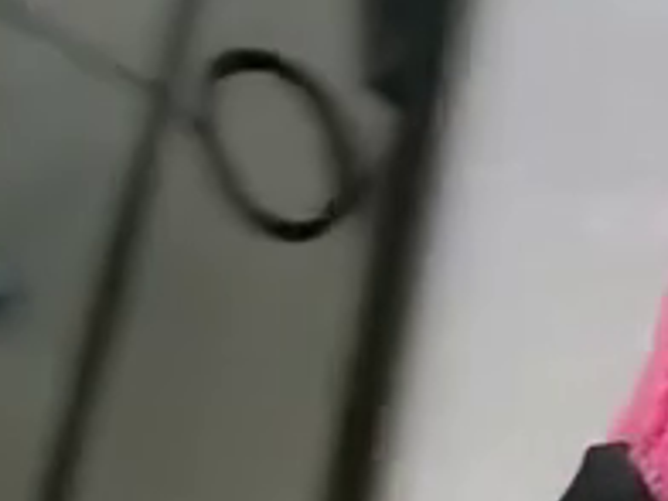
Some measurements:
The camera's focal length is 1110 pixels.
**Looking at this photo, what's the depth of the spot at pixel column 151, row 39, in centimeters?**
The depth is 246.3 centimeters.

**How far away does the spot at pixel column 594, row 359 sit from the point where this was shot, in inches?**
Its depth is about 18.5 inches.

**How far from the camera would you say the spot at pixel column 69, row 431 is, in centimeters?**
204.5 centimeters, roughly.

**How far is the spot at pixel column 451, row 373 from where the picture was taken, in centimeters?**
The depth is 51.2 centimeters.

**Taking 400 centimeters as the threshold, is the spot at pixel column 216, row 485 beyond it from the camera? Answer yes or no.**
no

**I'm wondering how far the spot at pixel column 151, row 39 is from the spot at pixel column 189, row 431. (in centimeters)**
~93.9 centimeters

